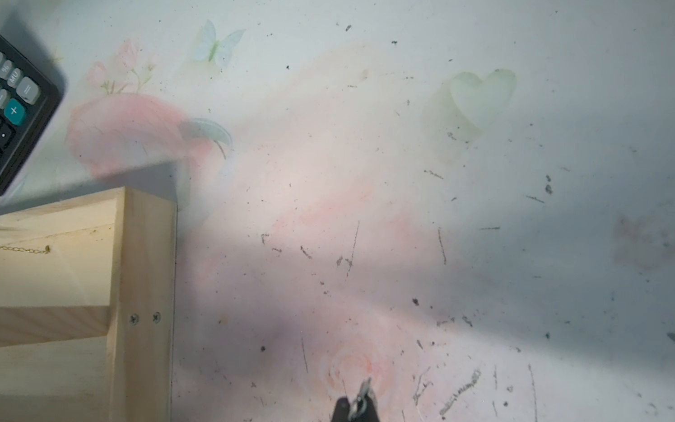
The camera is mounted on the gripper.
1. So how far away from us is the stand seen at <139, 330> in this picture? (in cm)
18.4
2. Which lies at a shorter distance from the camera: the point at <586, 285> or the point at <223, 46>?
point at <586, 285>
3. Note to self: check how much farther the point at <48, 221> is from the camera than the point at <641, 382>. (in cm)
10.5
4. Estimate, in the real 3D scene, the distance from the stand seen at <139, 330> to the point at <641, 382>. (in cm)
26.0
